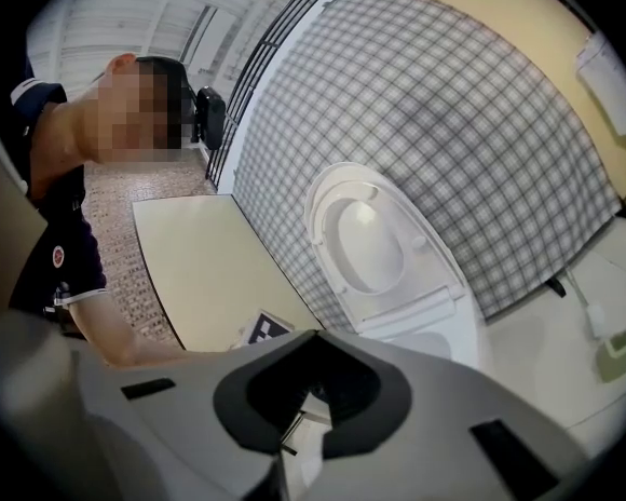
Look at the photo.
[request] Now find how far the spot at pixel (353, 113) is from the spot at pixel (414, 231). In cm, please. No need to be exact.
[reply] 56
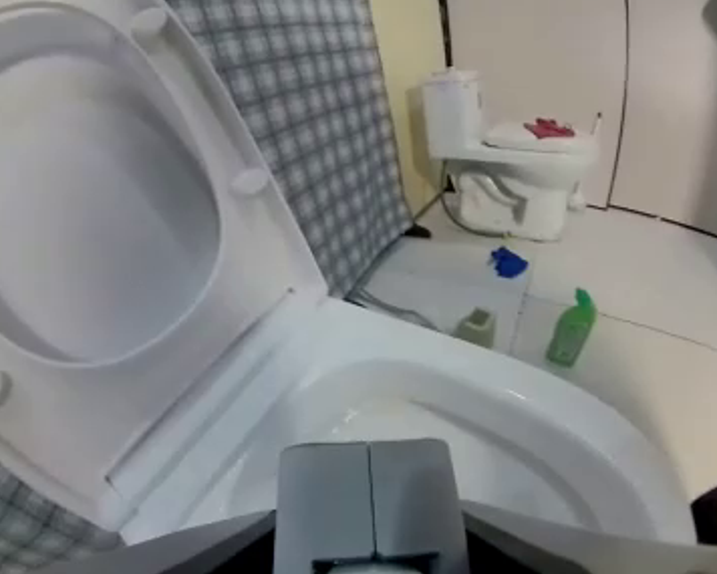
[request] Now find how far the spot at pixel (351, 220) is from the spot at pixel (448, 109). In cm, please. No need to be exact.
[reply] 58
